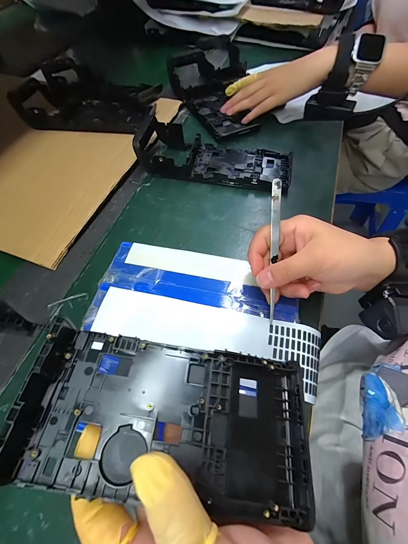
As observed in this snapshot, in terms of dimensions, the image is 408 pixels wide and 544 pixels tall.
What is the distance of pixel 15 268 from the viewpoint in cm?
30.0

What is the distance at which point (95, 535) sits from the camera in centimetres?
10.9

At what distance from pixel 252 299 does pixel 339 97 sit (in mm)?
336

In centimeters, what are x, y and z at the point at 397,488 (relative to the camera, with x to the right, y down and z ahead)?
(11.9, 13.3, 15.5)

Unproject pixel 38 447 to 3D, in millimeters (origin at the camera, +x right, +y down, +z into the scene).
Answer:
(-80, 85, 123)

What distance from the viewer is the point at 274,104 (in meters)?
0.40

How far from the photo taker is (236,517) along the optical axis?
0.11 metres

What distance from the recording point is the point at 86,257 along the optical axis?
0.992ft

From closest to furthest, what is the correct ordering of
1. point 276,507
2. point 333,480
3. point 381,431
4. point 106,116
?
point 276,507 → point 381,431 → point 333,480 → point 106,116

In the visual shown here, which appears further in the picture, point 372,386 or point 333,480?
point 333,480

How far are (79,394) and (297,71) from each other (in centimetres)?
48.2

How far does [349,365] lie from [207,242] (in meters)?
0.23

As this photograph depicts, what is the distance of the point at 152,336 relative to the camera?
235 millimetres

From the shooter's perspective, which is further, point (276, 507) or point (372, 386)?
point (372, 386)

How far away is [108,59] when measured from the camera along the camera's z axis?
1025 mm

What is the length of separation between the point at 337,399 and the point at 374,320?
12.3 cm

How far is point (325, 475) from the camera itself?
255 mm

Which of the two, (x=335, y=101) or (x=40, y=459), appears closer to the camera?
(x=40, y=459)

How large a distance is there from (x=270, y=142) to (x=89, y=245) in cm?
32.1

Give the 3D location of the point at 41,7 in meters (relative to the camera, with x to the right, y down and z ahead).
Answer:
(-0.553, -0.900, 0.860)

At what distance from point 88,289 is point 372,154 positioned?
2.378 ft

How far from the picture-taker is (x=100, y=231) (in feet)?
1.06

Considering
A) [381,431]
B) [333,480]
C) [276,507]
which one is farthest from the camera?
[333,480]
